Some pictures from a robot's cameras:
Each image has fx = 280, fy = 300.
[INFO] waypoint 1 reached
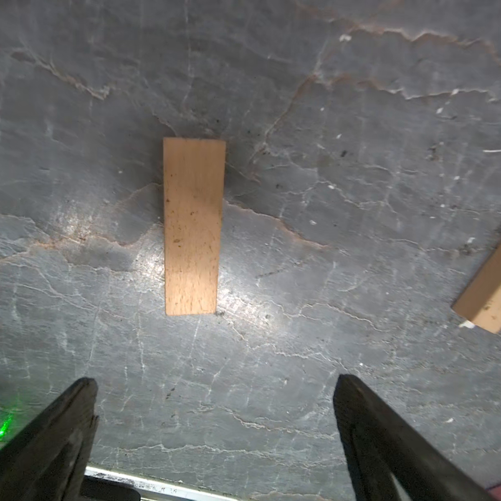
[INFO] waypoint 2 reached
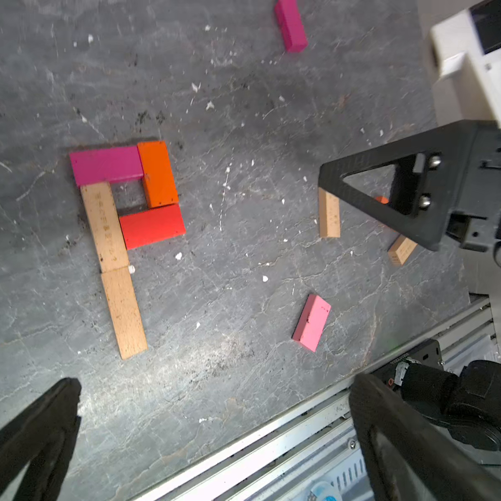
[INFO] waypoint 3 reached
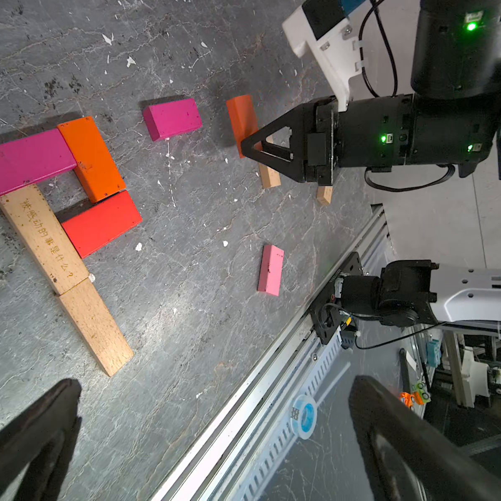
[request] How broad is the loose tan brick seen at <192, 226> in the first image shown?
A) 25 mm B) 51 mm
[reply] A
